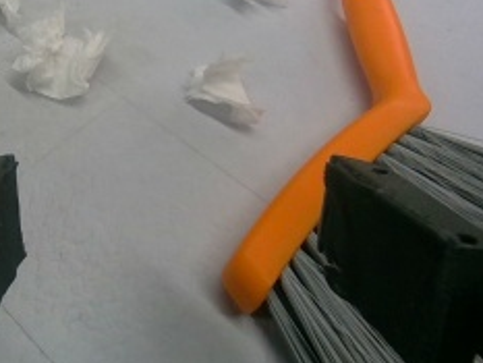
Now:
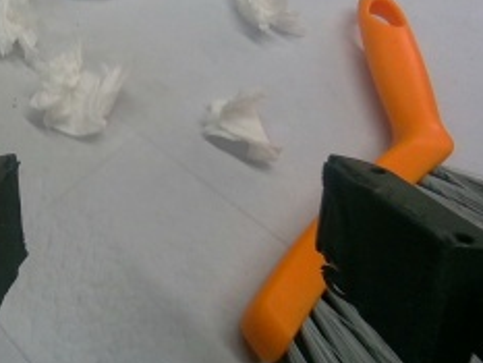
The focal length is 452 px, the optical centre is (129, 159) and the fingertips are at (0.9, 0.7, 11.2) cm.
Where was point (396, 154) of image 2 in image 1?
[375, 115]
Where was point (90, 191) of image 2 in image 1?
[72, 152]
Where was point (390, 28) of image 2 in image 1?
out of view
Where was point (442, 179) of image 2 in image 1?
[419, 138]
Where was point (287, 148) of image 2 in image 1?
[268, 110]
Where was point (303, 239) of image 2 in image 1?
[282, 197]
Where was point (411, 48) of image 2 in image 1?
[391, 17]
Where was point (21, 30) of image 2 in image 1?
out of view
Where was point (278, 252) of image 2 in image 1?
[259, 209]
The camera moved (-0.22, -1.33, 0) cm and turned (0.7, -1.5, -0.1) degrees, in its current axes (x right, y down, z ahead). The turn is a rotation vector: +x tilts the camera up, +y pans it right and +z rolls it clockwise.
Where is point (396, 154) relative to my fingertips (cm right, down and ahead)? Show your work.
Match in image 1: (375, 115)
Lens distortion: small
Corrected for the turn = (375, 115) rotated by (-0.7, 1.5, 0.1) degrees = (390, 120)
Shift in y = 120 - 154 = -34 px
Pixels from centre = 120 - 159 = -39 px
Depth = (focal length · move down - pixels from centre · move ahead) / shift = (452 · (-1.33) - (-39) · 0) / (-34) = (-601.16 - 0) / (-34) = -601.16 / (-34) = 17.7 cm
Right of the camera = (x - centre x) · depth / focal length = (396 - 129) · 17.7 / 452 = 10.5 cm
Down from the camera = (y - centre y) · depth / focal length = (154 - 159) · 17.7 / 452 = -0.2 cm
Offset = (right, down, depth) - fingertips = (10.5, -0.2, 17.7) - (0.9, 0.7, 11.2) = (9.6, -0.9, 6.5) cm
Between the fingers? no
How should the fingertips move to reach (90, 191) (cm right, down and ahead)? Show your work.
Match in image 1: (72, 152)
Lens distortion: small
Corrected for the turn = (72, 152) rotated by (-0.7, 1.5, 0.1) degrees = (84, 157)
Shift in y = 157 - 191 = -34 px
Pixels from centre = 157 - 159 = -2 px
Depth = (focal length · move down - pixels from centre · move ahead) / shift = (452 · (-1.33) - (-2) · 0) / (-34) = (-601.16 - 0) / (-34) = -601.16 / (-34) = 17.7 cm
Right of the camera = (x - centre x) · depth / focal length = (90 - 129) · 17.7 / 452 = -1.5 cm
Down from the camera = (y - centre y) · depth / focal length = (191 - 159) · 17.7 / 452 = 1.3 cm
Offset = (right, down, depth) - fingertips = (-1.5, 1.3, 17.7) - (0.9, 0.7, 11.2) = (-2.4, 0.6, 6.5) cm
Between the fingers? no
